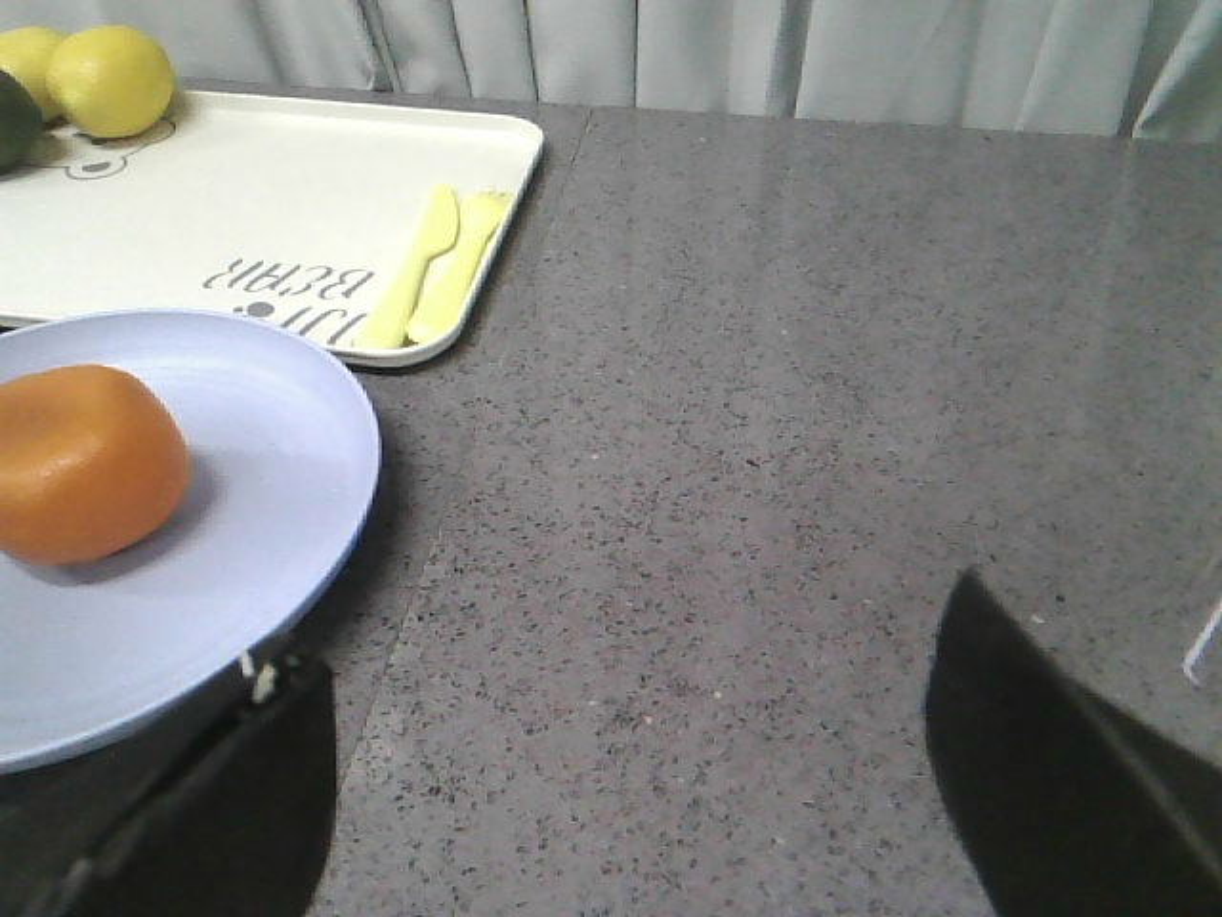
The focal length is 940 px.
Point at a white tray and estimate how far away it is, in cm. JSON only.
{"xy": [270, 209], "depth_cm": 55.4}
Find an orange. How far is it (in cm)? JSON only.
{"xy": [96, 459], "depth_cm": 32.1}
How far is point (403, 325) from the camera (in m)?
0.46
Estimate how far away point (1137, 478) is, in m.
0.40
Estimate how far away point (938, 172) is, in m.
0.60
